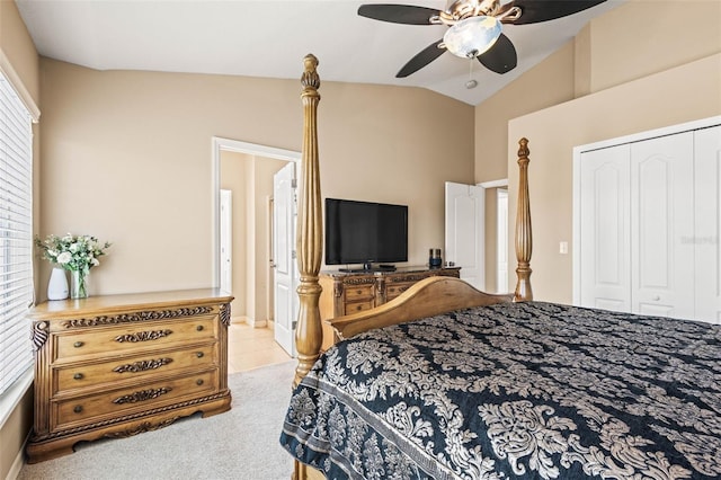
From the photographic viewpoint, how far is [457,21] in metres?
2.13

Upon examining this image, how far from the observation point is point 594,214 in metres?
3.48

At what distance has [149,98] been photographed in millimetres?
2932

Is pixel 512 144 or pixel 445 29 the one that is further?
pixel 512 144

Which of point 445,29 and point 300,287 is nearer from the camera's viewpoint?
point 300,287

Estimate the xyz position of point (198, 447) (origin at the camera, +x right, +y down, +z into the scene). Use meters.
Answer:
(-1.01, 1.30, 2.19)

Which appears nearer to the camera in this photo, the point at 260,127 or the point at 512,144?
the point at 260,127

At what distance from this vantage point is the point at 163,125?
3.00 meters

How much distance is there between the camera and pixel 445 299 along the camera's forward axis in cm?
198

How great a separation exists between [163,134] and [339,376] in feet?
8.94

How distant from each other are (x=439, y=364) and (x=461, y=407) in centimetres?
22

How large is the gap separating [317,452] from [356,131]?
365 centimetres

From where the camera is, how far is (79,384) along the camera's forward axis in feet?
7.09

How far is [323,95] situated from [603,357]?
3677mm

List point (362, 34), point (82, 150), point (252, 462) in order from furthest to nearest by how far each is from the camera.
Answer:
point (362, 34) → point (82, 150) → point (252, 462)

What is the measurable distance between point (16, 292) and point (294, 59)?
8.93ft

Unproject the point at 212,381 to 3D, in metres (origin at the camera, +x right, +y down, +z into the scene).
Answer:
(-1.10, 1.05, 2.61)

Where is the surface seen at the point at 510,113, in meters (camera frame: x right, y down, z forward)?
(2.12, -1.79, 4.96)

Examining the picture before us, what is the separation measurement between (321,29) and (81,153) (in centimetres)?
211

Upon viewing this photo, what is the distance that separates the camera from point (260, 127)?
11.7 feet

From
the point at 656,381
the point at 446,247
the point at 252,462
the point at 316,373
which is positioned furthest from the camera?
the point at 446,247

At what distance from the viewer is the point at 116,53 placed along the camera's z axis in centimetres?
258

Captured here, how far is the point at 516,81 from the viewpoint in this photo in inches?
191
